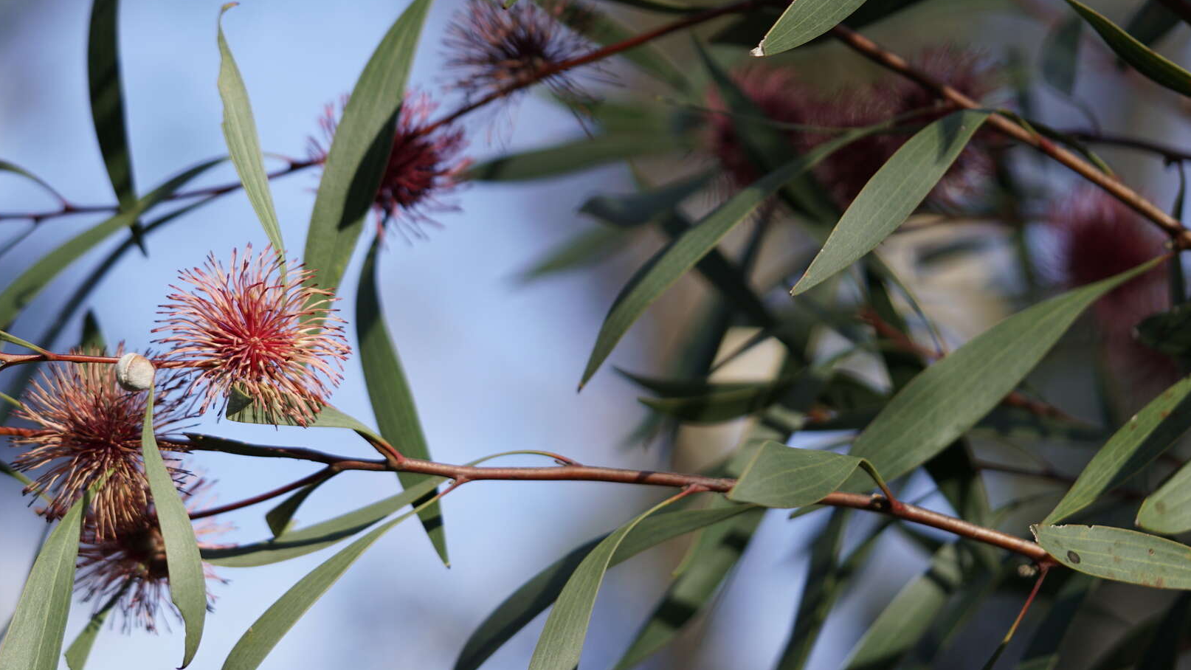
- Determine the additional camera distance of the surface at (x=803, y=412) over the grey-green leaf at (x=973, y=381). Report lengths in cm.
- about 8.8 cm
- Need depth of the green leaf at (x=365, y=141) from the camera. Report lengths in cm.
- about 37.1 cm
- What's the range from the camera to the surface at (x=88, y=391)? Report lengths in cm.
- about 32.9 cm
